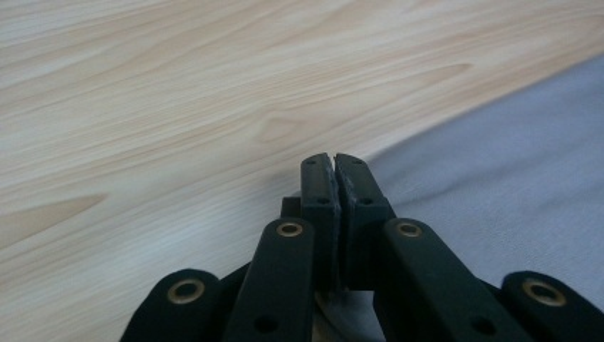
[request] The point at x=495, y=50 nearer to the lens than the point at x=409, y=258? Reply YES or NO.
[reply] NO
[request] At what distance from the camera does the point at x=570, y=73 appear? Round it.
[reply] 0.15m
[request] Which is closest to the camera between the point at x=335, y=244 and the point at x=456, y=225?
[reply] The point at x=335, y=244
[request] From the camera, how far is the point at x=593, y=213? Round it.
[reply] 0.12m
